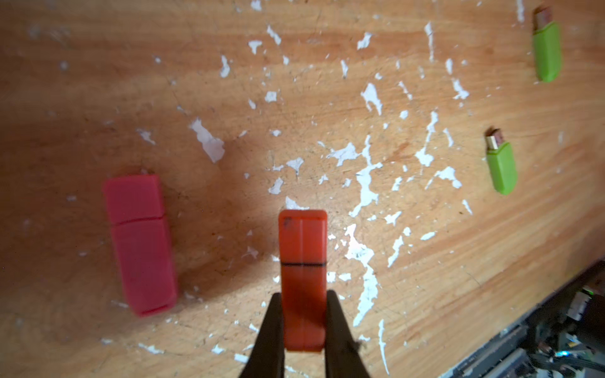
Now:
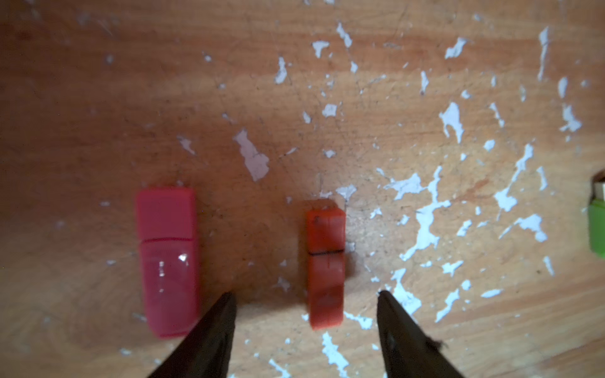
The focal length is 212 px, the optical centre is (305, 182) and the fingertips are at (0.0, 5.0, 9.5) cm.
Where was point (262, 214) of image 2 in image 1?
[224, 192]
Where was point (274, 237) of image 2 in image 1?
[238, 210]
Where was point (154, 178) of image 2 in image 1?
[119, 169]
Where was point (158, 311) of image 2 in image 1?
[136, 290]
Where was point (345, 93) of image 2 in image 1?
[282, 81]
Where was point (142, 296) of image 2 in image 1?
[118, 280]
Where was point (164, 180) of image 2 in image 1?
[129, 170]
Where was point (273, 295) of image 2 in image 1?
[244, 264]
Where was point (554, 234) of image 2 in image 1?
[466, 180]
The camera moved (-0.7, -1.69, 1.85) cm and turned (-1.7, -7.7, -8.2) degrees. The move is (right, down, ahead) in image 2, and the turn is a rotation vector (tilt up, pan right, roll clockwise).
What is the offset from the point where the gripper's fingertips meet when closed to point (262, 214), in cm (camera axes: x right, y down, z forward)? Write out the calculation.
Match in image 1: (224, 192)
Lens distortion: small
Corrected for the turn = (224, 192) rotated by (1.7, 7.7, 8.2) degrees = (255, 176)
Shift in y = 176 - 214 = -38 px
Pixels from centre = 176 - 182 = -6 px
Depth = (focal length × move down - pixels from centre × move ahead) / shift = (212 × (-1.69) - (-6) × 1.85) / (-38) = (-358.28 - (-11.1)) / (-38) = -347.18 / (-38) = 9.1 cm
Right of the camera = (x - centre x) × depth / focal length = (262 - 305) × 9.1 / 212 = -1.8 cm
Down from the camera = (y - centre y) × depth / focal length = (214 - 182) × 9.1 / 212 = 1.4 cm
Offset = (right, down, depth) - fingertips = (-1.8, 1.4, 9.1) - (0.0, 5.0, 9.5) = (-1.8, -3.6, -0.4) cm
Between the fingers? no
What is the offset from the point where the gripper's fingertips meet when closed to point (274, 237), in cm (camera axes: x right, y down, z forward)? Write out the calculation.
Match in image 1: (238, 210)
Lens distortion: small
Corrected for the turn = (238, 210) rotated by (1.7, 7.7, 8.2) degrees = (266, 195)
Shift in y = 195 - 237 = -42 px
Pixels from centre = 195 - 182 = 13 px
Depth = (focal length × move down - pixels from centre × move ahead) / shift = (212 × (-1.69) - 13 × 1.85) / (-42) = (-358.28 - 24.05) / (-42) = -382.33 / (-42) = 9.1 cm
Right of the camera ≈ -1.3 cm
Down from the camera ≈ 2.2 cm
Offset = (right, down, depth) - fingertips = (-1.3, 2.2, 9.1) - (0.0, 5.0, 9.5) = (-1.3, -2.8, -0.4) cm
Between the fingers? no
